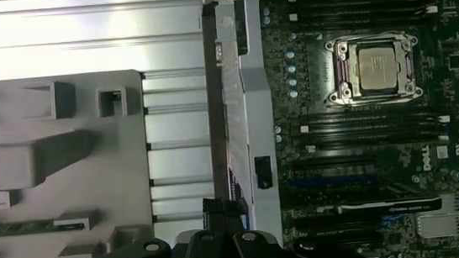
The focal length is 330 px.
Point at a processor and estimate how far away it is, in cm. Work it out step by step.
Location: (377, 68)
Opposite edges: (376, 44), (379, 91)
Size in pixels = √((379 - 376)² + (91 - 44)²) = 47 px
Physical size ≈ 5.0 cm
Distance from the camera = focal length × physical size / size in pixels = 330 × 5.0 / 47 = 35.1 cm
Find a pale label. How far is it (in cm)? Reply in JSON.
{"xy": [371, 203], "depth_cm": 28.2}
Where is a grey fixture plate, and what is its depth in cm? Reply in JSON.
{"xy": [123, 159], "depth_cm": 36.1}
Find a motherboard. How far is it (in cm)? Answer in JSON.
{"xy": [303, 92], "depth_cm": 35.4}
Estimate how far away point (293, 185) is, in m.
0.345
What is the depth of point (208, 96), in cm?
35.3
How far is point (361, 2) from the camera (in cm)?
35.8
